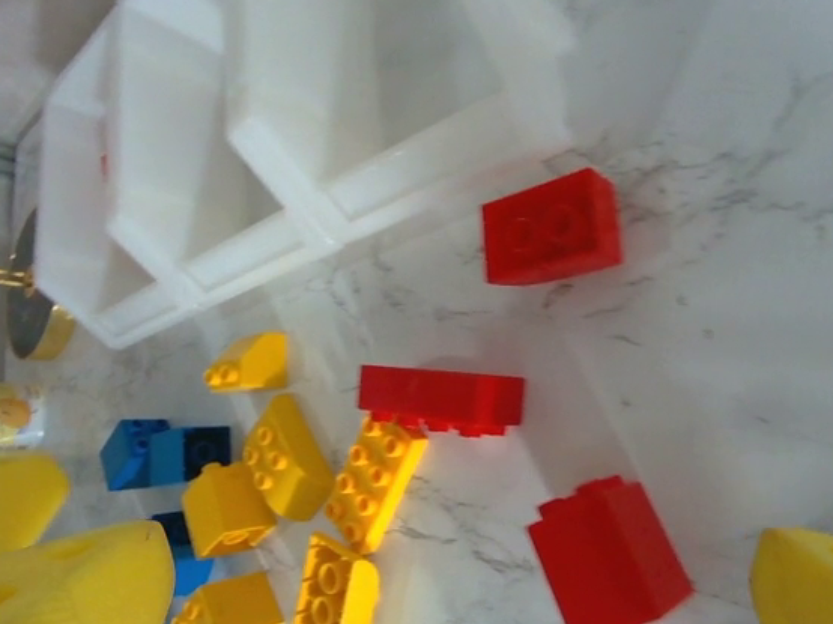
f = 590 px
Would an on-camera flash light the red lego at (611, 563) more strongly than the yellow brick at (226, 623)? yes
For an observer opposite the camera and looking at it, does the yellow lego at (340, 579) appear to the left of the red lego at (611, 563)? no
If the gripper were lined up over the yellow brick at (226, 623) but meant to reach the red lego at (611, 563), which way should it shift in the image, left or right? right
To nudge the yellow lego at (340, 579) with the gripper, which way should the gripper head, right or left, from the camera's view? left
